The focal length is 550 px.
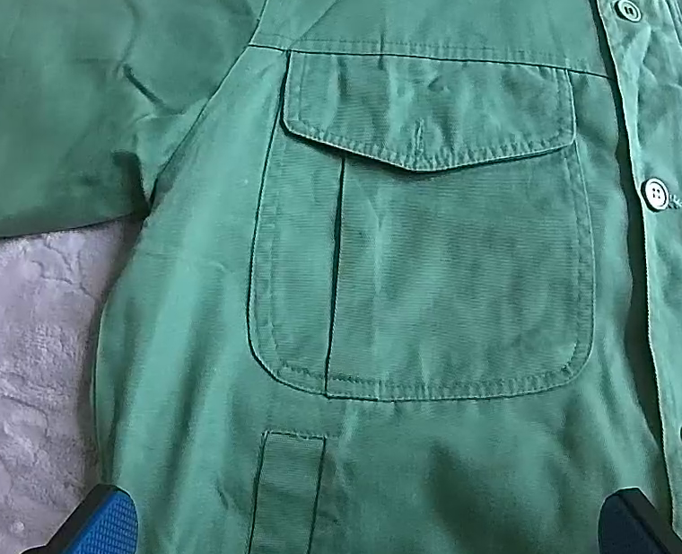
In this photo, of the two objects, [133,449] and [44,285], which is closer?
[133,449]

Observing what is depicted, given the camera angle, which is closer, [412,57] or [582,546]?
[582,546]

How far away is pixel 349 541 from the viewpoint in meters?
0.175

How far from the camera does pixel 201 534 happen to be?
0.178 metres

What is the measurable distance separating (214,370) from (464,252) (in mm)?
105

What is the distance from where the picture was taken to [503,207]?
220mm

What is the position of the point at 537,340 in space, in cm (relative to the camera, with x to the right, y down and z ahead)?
(7.2, 2.3, 19.5)

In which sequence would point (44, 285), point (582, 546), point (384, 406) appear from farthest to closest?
point (44, 285) > point (384, 406) > point (582, 546)

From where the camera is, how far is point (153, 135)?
237 millimetres

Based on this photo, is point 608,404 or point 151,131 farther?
point 151,131

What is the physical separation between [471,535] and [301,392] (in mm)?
78

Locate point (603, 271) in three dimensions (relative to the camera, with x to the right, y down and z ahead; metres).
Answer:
(0.103, -0.004, 0.204)

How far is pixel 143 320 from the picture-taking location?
0.203m

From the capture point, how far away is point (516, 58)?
0.799 ft

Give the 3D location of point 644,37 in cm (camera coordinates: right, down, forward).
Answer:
(15.6, -12.9, 24.3)

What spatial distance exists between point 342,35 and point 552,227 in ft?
0.439

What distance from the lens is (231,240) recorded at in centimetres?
22.2

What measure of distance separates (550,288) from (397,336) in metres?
0.062

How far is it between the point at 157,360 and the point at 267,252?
6.0 centimetres

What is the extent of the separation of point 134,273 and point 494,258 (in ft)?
0.460

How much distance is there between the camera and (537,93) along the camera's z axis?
0.776 feet

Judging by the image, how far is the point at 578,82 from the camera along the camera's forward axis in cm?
23.7

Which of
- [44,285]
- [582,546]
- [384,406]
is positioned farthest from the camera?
[44,285]
